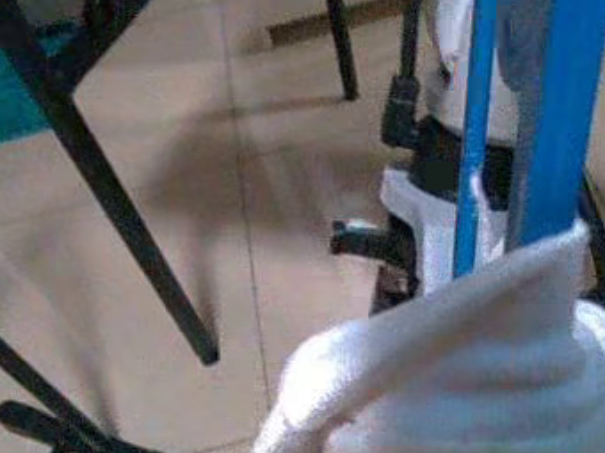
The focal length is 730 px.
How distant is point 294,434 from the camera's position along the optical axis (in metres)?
0.064

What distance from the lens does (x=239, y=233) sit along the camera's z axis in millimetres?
1158

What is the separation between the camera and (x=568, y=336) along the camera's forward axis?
57 millimetres

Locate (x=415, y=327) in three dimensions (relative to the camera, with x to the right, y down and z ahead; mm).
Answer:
(9, 8, 58)

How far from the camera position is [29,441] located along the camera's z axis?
1030 mm

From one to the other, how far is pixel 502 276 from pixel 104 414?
40.60 inches

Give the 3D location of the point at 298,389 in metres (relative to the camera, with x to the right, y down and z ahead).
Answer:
(0.000, 0.015, 0.065)

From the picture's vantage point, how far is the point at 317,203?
3.845 ft

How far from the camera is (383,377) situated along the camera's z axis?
0.193 feet

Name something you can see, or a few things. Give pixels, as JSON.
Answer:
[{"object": "hanger", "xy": [540, 57]}]

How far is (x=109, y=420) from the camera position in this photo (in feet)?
3.293

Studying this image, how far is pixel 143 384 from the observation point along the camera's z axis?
1.025 metres
